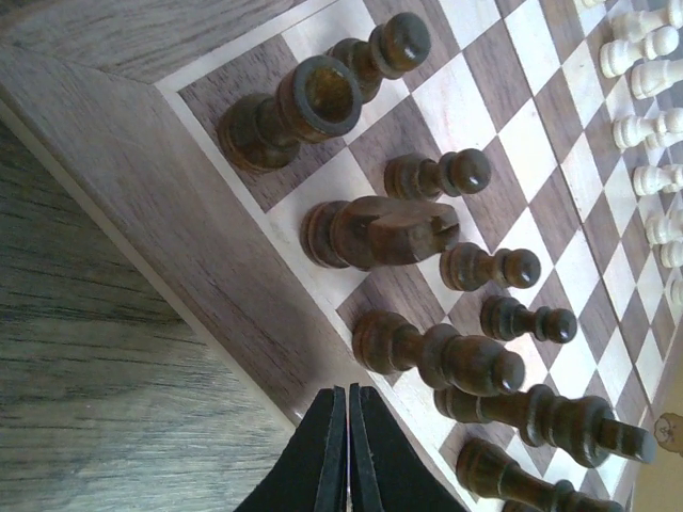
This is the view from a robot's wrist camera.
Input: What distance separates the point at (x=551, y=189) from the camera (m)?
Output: Roughly 0.168 meters.
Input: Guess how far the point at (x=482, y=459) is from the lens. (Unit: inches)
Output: Roughly 5.3 inches.
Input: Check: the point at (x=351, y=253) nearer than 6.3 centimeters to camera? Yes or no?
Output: No.
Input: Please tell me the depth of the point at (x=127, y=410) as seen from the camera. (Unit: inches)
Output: Roughly 4.0 inches.
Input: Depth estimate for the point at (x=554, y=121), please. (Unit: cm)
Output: Roughly 16.9 centimeters.
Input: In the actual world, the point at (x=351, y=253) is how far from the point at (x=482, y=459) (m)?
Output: Roughly 0.092 meters.
